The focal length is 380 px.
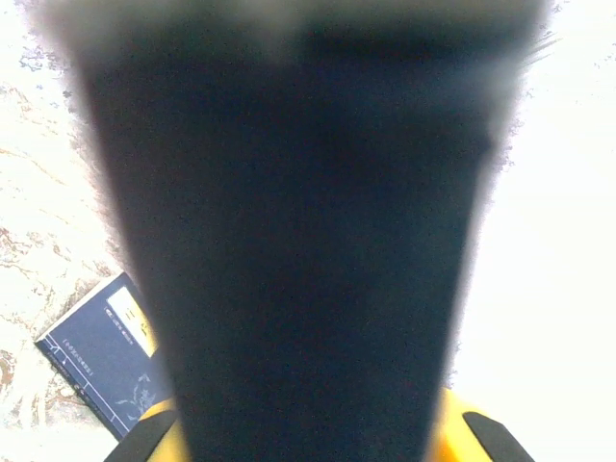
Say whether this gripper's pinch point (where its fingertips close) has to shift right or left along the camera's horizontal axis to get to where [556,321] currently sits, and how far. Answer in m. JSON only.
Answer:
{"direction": "right", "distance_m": 0.407}

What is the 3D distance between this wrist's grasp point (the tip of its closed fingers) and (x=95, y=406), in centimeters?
41.3

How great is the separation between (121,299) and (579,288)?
70.7cm

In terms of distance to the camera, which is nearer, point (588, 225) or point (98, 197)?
point (98, 197)

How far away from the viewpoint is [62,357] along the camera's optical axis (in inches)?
15.02

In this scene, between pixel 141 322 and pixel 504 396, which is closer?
pixel 141 322

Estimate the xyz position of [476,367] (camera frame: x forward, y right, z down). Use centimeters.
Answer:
(63.8, 27.9, 23.1)

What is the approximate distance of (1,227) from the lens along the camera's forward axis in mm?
382

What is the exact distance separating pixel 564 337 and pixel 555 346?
0.80 inches

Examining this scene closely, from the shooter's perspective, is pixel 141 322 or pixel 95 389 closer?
pixel 95 389

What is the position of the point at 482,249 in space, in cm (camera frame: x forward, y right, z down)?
(68.6, 31.0, 3.3)

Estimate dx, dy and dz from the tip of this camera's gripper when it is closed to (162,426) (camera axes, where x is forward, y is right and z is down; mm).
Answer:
(-34, -25, -4)

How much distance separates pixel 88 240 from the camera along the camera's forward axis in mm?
489

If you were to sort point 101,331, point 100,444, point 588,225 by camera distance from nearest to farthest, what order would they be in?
point 100,444, point 101,331, point 588,225

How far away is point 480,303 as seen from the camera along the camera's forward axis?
0.66 m

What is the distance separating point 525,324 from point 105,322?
2.089 ft

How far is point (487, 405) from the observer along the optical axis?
0.62 meters

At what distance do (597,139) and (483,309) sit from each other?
380 millimetres

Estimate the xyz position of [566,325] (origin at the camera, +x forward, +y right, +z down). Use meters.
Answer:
(0.620, 0.421, 0.156)

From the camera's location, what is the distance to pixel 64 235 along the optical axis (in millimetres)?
456

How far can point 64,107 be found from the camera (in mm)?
543

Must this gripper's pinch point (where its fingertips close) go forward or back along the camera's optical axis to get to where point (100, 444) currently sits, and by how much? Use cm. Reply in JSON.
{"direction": "forward", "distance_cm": 30.2}

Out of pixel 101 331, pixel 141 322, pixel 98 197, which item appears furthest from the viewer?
pixel 98 197

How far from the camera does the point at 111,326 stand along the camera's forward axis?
443 millimetres

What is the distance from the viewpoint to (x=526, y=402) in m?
0.60

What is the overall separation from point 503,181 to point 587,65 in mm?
287

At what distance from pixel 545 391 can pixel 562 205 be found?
0.32 meters
